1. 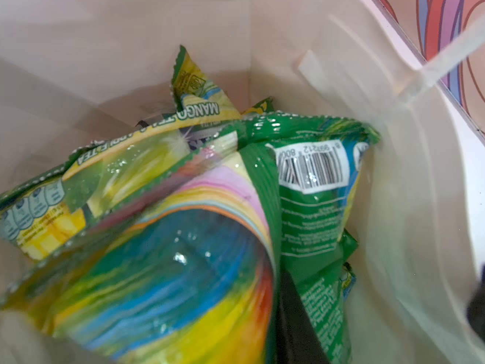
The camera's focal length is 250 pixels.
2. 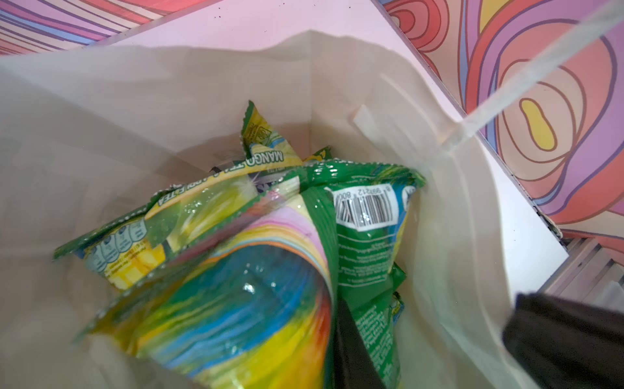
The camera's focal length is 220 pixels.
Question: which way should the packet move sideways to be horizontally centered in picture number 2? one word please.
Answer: right

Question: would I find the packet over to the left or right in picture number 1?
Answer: left

